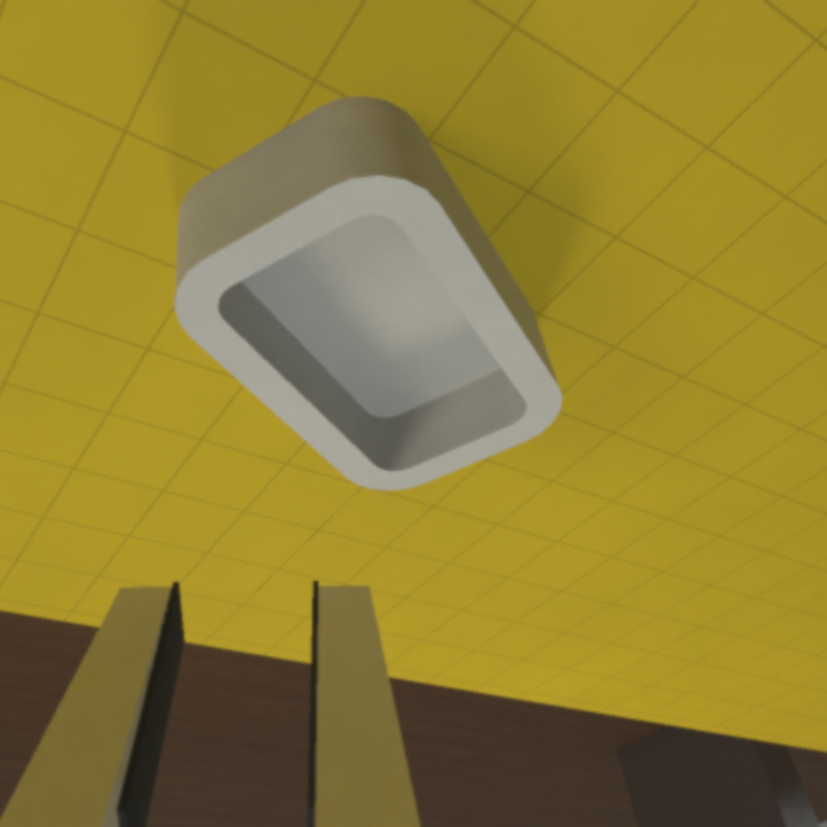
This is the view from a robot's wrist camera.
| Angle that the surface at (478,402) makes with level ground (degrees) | 90° |
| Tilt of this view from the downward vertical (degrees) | 51° |
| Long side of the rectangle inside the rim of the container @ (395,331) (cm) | 6.7 centimetres |
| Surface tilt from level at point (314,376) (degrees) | 90° |
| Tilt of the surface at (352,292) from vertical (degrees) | 90° |
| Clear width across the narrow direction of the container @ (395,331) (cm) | 3.6 centimetres |
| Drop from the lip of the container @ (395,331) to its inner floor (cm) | 1.6 centimetres |
